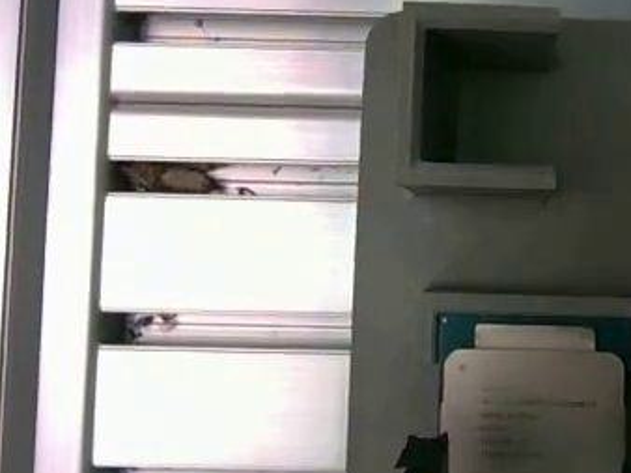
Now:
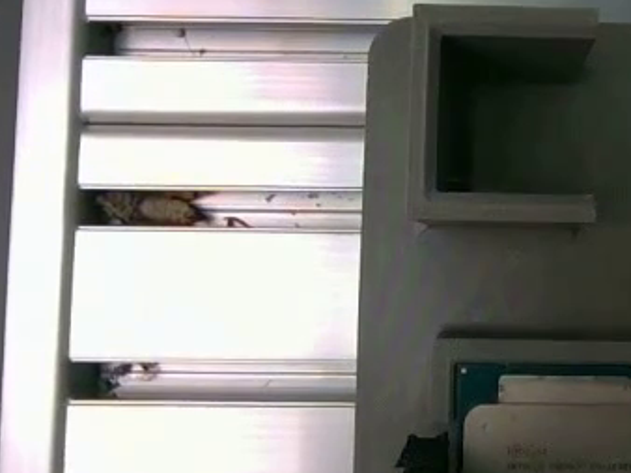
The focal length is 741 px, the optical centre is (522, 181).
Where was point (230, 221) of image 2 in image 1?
[241, 190]
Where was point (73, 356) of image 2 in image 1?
[103, 307]
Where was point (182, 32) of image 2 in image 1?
[200, 22]
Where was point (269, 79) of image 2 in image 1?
[278, 65]
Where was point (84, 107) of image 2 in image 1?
[114, 87]
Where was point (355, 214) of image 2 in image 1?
[352, 185]
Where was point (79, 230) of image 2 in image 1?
[108, 197]
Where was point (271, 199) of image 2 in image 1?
[278, 171]
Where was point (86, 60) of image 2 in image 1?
[116, 46]
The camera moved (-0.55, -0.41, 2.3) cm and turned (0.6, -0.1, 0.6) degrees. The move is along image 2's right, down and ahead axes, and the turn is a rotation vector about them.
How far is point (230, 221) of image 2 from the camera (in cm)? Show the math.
Same point in image 1: (241, 190)
Lens distortion: small
With the camera's turn undone = (241, 190) rotated by (-0.6, 0.1, -0.6) degrees = (243, 201)
Shift in y = 201 − 221 = -20 px
Pixels from centre = 201 − 181 = 20 px
Depth = (focal length × move down − pixels from centre × move ahead) / shift = (741 × (-0.41) − 20 × 2.3) / (-20) = (-303.81 − 46) / (-20) = -349.81 / (-20) = 17.5 cm
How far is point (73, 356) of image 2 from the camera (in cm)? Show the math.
Same point in image 1: (103, 307)
Lens distortion: small
With the camera's turn undone = (103, 307) rotated by (-0.6, 0.1, -0.6) degrees = (105, 319)
Shift in y = 319 − 356 = -37 px
Pixels from centre = 319 − 181 = 138 px
Depth = (focal length × move down − pixels from centre × move ahead) / shift = (741 × (-0.41) − 138 × 2.3) / (-37) = (-303.81 − 317.4) / (-37) = -621.21 / (-37) = 16.8 cm
